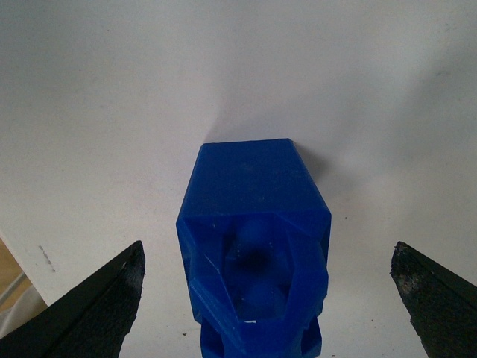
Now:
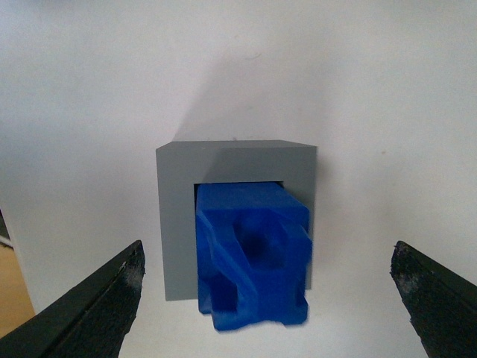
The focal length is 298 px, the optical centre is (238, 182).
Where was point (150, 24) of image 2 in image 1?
out of view
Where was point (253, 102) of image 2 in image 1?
out of view
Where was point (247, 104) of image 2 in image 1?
out of view
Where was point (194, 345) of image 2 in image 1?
[183, 130]
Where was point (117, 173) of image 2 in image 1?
out of view
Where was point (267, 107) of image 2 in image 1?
out of view
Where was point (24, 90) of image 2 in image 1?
out of view
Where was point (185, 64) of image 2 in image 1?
out of view
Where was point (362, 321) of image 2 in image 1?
out of view
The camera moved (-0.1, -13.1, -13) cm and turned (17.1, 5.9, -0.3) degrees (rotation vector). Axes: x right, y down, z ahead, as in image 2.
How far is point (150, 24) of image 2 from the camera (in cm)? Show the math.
Same point in image 1: out of view, so can't triangulate
Estimated depth ≈ 21.9 cm
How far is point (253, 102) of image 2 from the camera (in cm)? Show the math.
Same point in image 1: out of view, so can't triangulate
Estimated depth ≈ 23.8 cm
